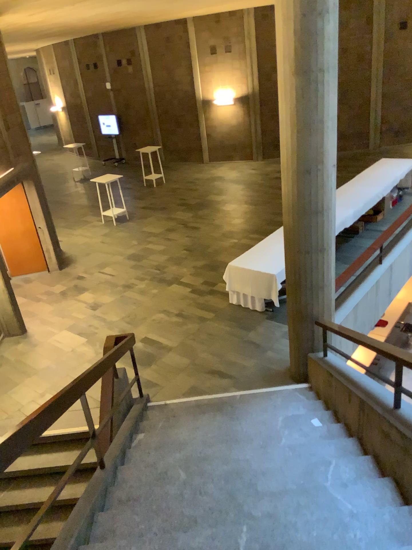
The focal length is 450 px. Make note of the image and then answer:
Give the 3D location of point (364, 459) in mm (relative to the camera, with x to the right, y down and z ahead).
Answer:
(1146, 1367, 3250)

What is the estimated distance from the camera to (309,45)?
3.89 meters

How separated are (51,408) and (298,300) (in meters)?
3.09

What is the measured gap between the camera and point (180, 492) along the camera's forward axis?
3.11 metres

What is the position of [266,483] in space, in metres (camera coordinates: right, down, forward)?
(0.41, 1.43, 3.03)

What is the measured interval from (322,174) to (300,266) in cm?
97

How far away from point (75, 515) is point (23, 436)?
88 cm

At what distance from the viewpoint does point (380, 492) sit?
2775mm

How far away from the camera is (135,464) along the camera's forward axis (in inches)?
143

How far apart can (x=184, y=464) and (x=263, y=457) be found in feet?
2.03

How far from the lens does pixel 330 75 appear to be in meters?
4.00

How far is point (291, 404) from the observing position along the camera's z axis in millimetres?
4688

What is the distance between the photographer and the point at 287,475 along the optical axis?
10.3ft

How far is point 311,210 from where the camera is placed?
177 inches

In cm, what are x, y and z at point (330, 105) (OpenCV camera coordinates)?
(114, -148, 411)

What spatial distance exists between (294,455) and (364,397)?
0.69 m

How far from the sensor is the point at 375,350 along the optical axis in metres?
3.16

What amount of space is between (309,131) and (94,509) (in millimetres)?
3522
